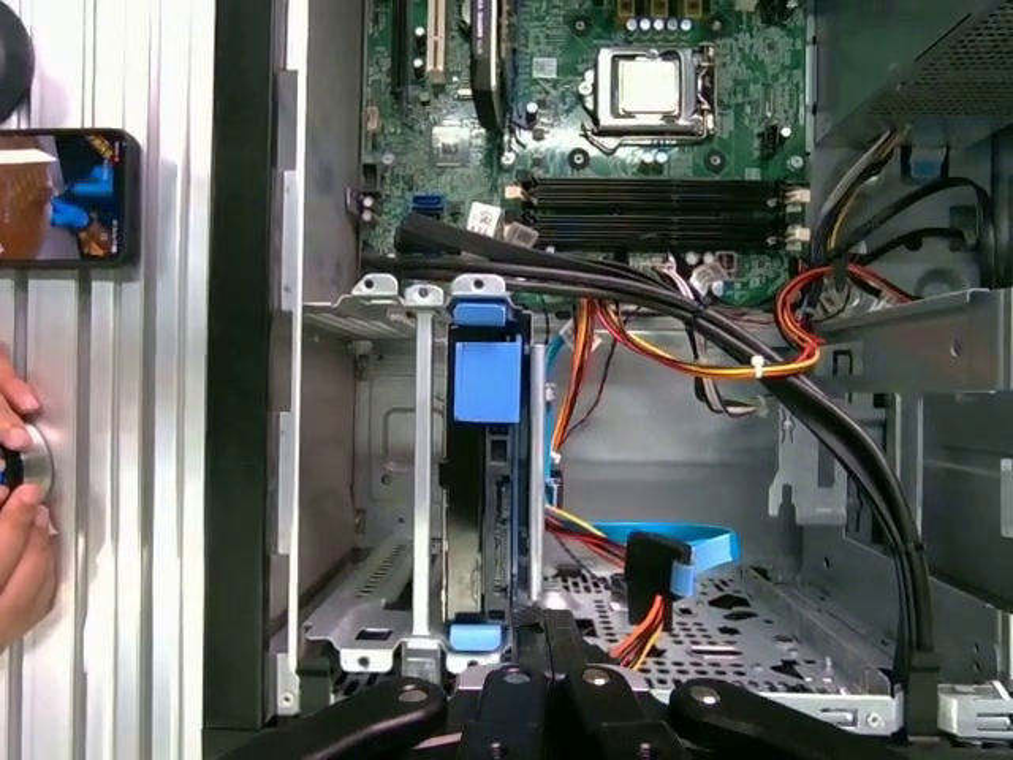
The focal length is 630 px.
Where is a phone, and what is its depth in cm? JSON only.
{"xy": [68, 181], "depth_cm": 35.4}
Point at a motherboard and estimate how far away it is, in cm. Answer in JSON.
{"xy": [630, 130], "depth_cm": 33.8}
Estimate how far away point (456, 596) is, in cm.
20.5
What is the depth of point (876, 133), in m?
0.33
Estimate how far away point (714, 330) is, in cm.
27.5
